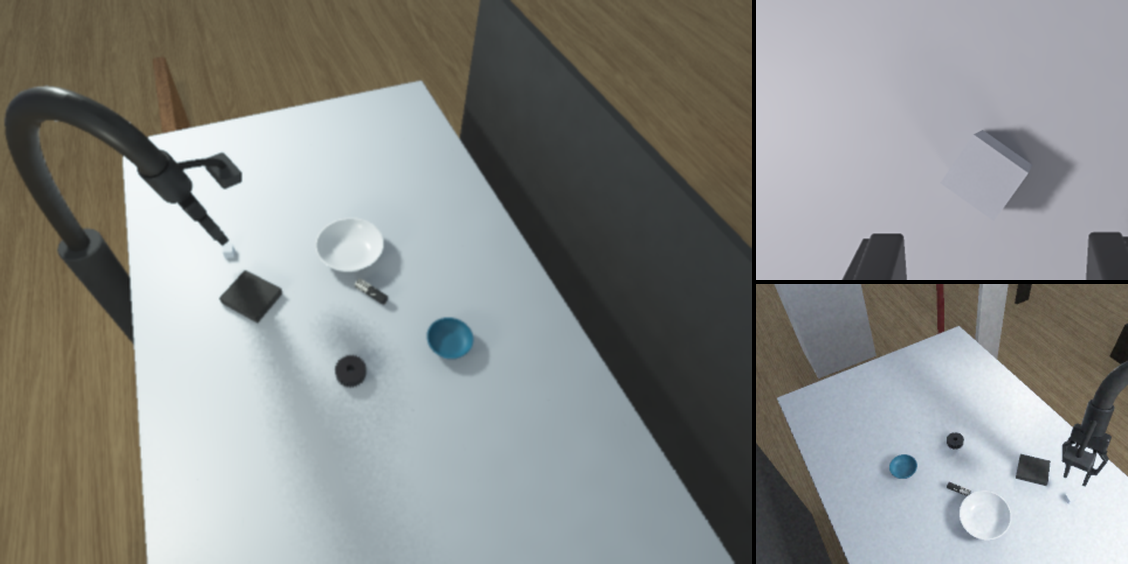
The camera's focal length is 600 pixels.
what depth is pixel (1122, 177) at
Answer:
Approximately 8.5 inches.
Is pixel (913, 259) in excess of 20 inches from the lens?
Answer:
No.
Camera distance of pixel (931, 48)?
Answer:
Approximately 8.9 inches.
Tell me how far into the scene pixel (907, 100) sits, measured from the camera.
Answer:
Approximately 9.1 inches.
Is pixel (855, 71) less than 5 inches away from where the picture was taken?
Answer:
No.
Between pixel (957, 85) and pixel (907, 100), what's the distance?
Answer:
Approximately 0.8 inches.
